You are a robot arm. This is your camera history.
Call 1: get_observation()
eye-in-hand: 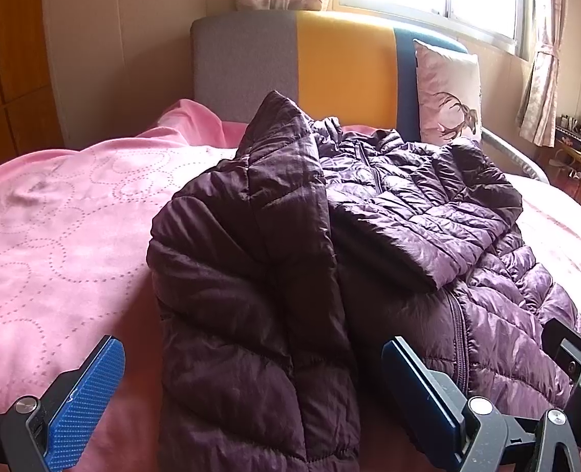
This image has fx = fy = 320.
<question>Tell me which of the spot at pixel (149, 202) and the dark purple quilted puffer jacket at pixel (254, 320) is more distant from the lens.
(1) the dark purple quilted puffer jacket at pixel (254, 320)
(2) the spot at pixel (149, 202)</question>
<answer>2</answer>
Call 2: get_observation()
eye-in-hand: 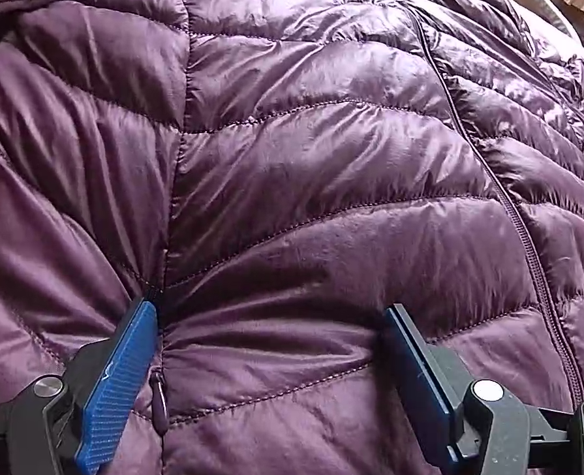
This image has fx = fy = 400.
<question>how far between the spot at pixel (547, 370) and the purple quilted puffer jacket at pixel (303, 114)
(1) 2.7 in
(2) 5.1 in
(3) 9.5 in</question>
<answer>2</answer>
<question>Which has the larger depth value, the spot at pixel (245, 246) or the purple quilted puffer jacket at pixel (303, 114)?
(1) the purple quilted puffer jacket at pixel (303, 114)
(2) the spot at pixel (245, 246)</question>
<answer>1</answer>
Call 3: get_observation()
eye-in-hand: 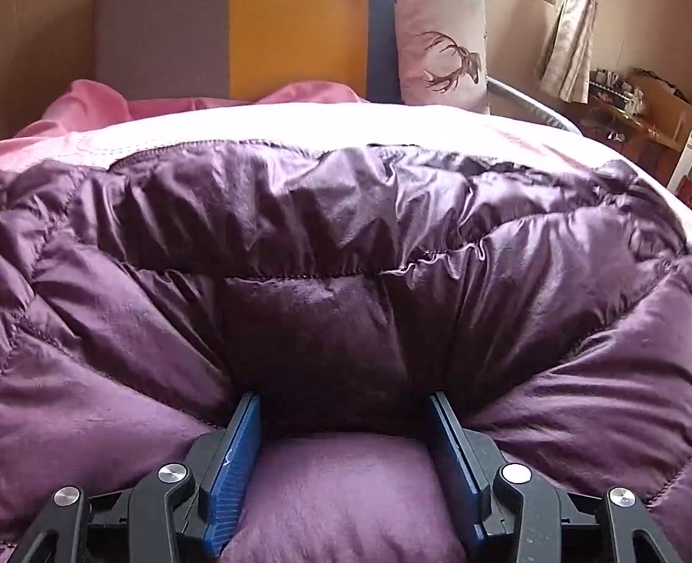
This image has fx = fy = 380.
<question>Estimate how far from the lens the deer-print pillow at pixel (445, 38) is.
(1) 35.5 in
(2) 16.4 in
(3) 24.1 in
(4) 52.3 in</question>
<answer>1</answer>
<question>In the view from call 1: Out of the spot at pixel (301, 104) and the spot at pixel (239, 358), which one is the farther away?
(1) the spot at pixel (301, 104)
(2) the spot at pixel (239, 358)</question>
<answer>1</answer>
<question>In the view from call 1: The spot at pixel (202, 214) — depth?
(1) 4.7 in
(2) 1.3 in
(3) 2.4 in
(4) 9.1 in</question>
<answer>4</answer>
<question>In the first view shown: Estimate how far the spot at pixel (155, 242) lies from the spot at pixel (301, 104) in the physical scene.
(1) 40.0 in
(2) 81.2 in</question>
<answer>1</answer>
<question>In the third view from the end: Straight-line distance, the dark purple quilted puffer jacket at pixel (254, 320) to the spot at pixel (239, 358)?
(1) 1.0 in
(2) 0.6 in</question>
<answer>1</answer>
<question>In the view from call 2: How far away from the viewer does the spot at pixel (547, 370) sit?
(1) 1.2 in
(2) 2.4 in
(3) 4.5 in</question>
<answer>3</answer>
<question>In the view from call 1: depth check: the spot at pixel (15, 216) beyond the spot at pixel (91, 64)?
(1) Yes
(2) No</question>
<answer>2</answer>
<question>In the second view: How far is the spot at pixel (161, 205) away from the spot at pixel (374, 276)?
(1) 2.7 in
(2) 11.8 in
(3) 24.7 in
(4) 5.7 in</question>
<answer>1</answer>
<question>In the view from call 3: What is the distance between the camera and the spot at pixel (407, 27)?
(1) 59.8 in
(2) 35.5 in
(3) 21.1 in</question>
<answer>2</answer>
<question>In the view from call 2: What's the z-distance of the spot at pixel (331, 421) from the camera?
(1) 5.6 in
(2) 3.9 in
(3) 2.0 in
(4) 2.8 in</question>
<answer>2</answer>
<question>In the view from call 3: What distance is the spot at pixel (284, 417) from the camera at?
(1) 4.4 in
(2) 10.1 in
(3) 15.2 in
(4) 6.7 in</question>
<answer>1</answer>
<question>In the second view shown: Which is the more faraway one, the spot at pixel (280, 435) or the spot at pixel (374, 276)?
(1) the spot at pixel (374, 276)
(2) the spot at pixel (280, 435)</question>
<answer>1</answer>
